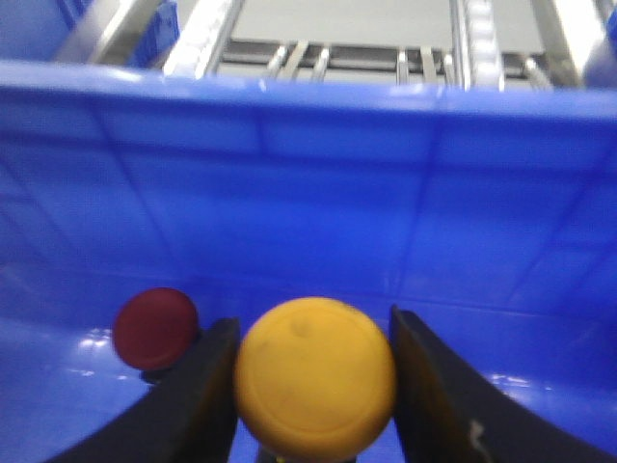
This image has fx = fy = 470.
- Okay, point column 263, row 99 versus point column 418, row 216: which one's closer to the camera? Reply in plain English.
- In the depth comparison of point column 263, row 99 and point column 418, row 216, the closer one is point column 263, row 99.
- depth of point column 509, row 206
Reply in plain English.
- Point column 509, row 206 sits 0.208m from the camera.
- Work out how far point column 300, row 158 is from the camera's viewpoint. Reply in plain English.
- The depth of point column 300, row 158 is 0.201m.
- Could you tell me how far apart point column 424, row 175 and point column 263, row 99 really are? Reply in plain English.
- The segment joining point column 424, row 175 and point column 263, row 99 has a length of 0.073m.
